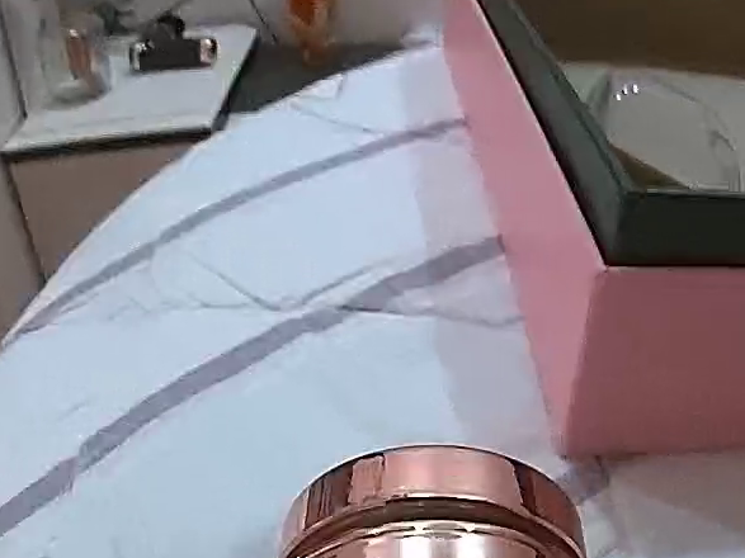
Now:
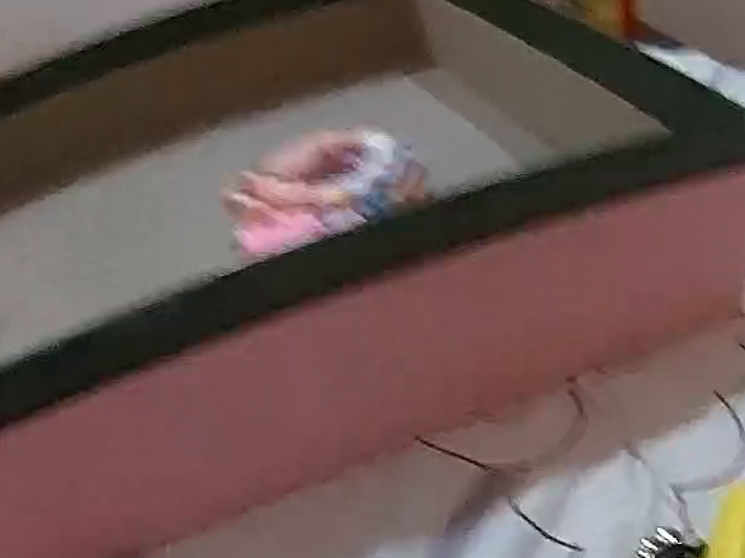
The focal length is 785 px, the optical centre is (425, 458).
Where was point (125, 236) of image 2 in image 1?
out of view
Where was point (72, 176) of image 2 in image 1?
[684, 65]
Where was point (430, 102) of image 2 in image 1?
out of view
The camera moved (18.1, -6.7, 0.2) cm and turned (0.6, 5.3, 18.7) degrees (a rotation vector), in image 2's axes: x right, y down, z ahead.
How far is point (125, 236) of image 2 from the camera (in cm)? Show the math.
Match in image 1: out of view, so can't triangulate
Depth: about 26.5 cm
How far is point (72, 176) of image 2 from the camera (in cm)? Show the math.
Match in image 1: (684, 65)
Lens distortion: too large to triangulate
Depth: about 30.6 cm
